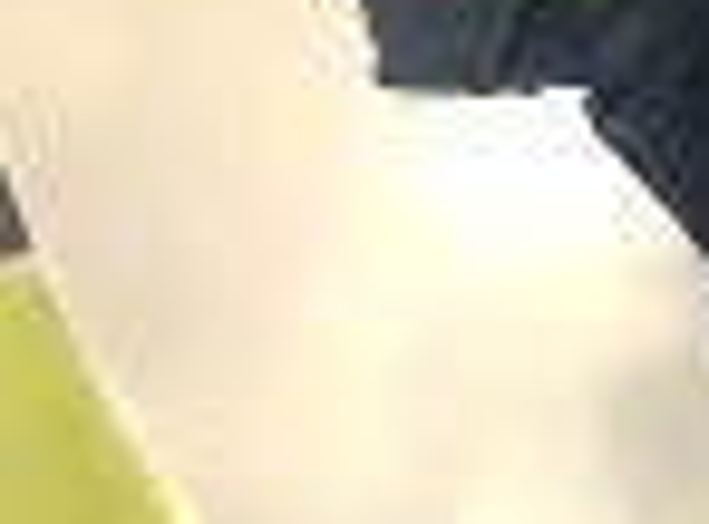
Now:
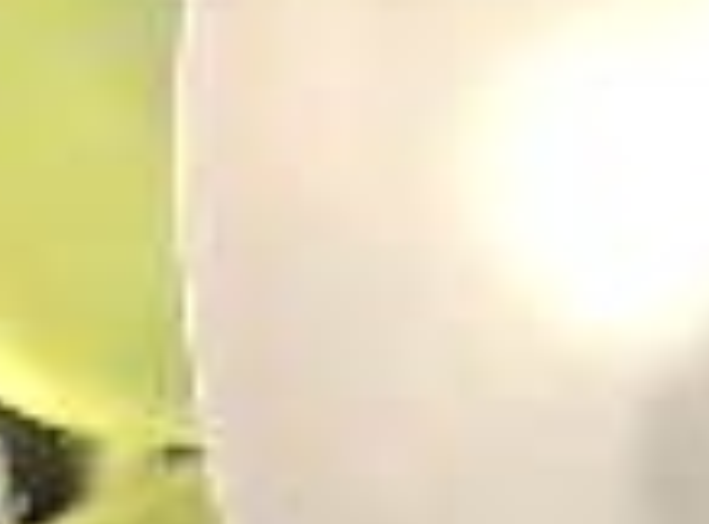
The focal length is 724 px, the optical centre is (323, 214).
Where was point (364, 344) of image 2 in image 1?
out of view
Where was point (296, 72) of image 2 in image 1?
out of view
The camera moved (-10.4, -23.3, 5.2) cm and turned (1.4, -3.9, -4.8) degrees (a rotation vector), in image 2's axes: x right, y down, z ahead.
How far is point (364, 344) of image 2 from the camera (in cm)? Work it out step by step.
Match in image 1: out of view, so can't triangulate
Depth by eye ≈ 23.0 cm
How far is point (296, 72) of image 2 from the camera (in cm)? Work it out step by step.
Match in image 1: out of view, so can't triangulate
Depth by eye ≈ 24.3 cm
